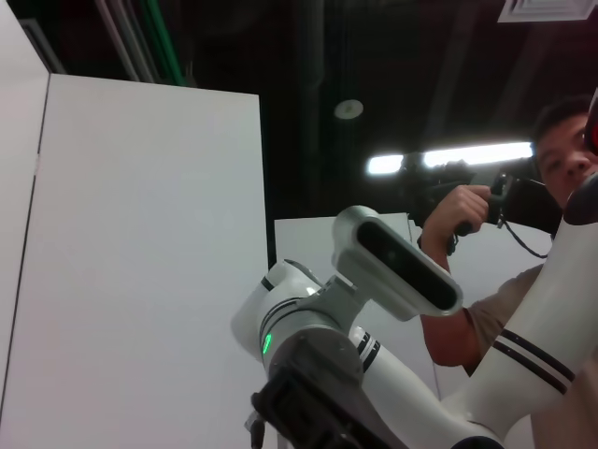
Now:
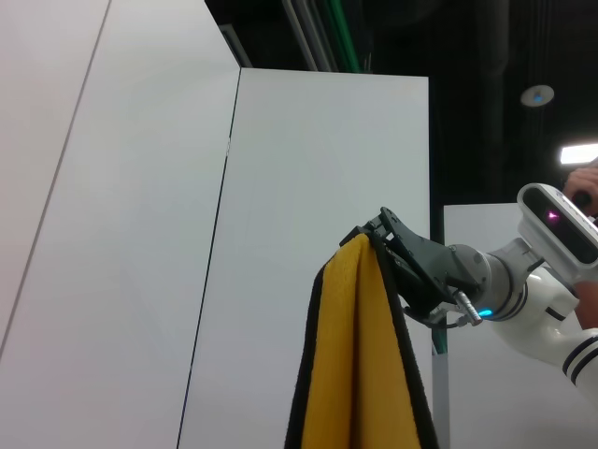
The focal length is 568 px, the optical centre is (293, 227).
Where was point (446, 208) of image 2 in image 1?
[276, 222]
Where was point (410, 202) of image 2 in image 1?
[246, 224]
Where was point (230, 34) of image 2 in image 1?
[34, 29]
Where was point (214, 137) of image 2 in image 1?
[19, 154]
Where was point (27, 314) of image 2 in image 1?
out of view
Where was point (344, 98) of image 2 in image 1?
[172, 113]
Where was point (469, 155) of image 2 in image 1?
[290, 164]
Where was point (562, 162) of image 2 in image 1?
[371, 172]
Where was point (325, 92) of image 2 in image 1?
[151, 105]
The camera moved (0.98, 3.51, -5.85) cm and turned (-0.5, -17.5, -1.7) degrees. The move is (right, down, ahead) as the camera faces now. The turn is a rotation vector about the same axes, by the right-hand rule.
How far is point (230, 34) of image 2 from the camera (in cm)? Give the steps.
Same point in image 1: (34, 29)
Lens distortion: small
With the camera's turn undone = (34, 29) rotated by (0.5, 17.5, 1.7) degrees = (228, 35)
Disparity in x = 228 - 230 = -2 px, too small to triangulate
Depth ≈ 293.4 cm
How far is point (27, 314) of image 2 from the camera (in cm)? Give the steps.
Same point in image 1: out of view, so can't triangulate
Depth ≈ 61.3 cm
